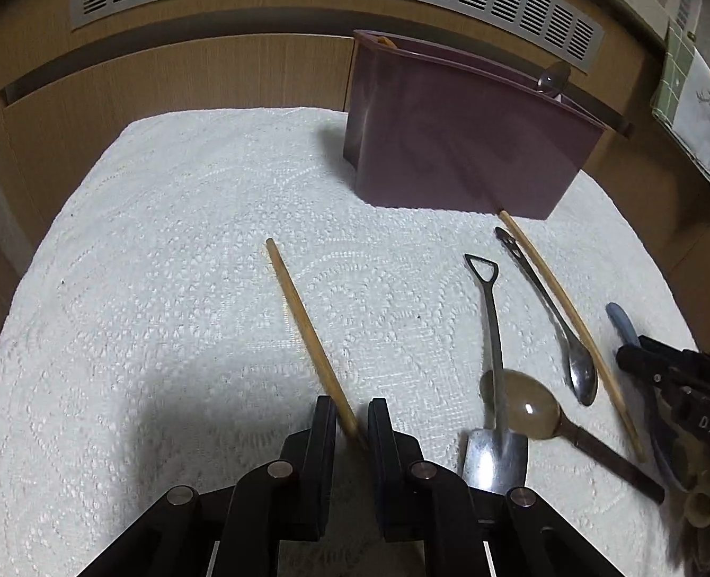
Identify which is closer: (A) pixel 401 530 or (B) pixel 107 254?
(A) pixel 401 530

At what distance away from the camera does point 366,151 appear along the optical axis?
18.8 cm

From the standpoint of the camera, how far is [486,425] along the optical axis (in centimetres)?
12.7

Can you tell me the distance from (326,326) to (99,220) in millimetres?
174

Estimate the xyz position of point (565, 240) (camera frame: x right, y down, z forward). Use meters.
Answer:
(0.179, -0.045, 0.235)

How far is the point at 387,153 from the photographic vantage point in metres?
0.18

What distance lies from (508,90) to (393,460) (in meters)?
0.19

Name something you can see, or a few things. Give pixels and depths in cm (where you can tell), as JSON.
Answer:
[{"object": "green checked cloth", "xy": [698, 111]}, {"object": "purple utensil holder", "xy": [460, 138], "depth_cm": 17.5}, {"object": "wooden chopstick", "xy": [304, 328], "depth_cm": 14.4}, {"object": "white lace cloth", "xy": [162, 280]}]

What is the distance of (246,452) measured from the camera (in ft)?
0.35

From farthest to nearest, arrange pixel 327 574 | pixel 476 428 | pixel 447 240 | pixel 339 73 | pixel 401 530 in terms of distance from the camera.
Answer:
pixel 339 73
pixel 447 240
pixel 476 428
pixel 327 574
pixel 401 530

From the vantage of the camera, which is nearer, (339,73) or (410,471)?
(410,471)

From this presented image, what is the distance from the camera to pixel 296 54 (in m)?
0.26

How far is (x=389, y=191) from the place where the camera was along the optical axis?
203 mm

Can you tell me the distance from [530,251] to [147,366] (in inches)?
9.54

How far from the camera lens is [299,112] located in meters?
0.29

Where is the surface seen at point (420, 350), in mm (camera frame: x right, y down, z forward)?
(30, 28, 147)

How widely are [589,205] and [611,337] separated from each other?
0.20m

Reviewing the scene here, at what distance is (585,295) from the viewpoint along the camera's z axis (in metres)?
0.20
